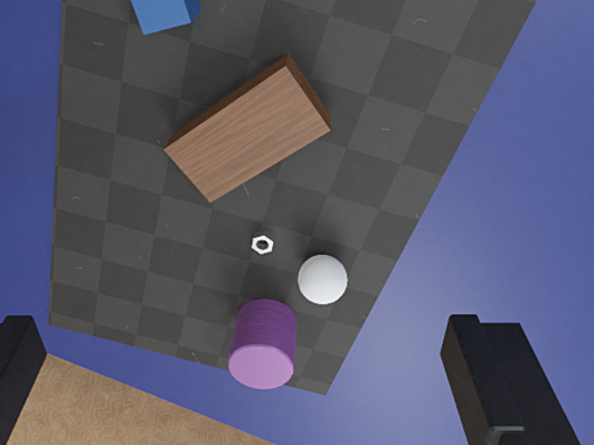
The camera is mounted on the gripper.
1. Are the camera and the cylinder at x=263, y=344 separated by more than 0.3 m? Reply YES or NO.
YES
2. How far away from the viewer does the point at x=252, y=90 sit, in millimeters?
344 mm
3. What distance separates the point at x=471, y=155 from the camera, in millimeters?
396 mm
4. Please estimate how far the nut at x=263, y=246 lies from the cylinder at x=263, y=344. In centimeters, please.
8.0 cm
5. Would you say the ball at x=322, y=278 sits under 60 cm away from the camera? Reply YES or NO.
YES
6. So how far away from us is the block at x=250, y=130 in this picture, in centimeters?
36.0 cm
